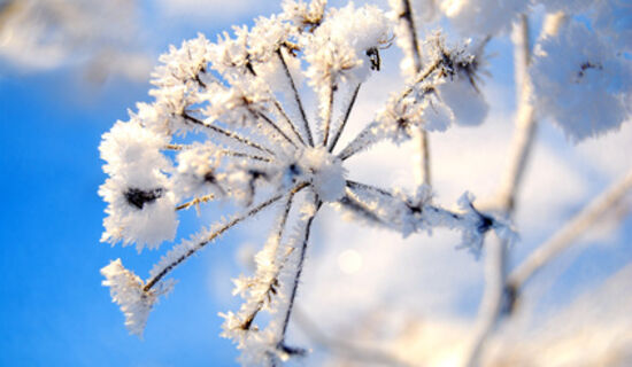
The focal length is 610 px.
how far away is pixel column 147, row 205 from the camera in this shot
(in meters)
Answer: 0.108 m
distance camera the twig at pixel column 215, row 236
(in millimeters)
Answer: 110 mm
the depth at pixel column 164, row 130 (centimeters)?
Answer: 10.9 cm
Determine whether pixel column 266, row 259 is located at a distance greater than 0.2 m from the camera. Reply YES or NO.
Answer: NO
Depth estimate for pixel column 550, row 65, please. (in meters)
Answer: 0.116 m
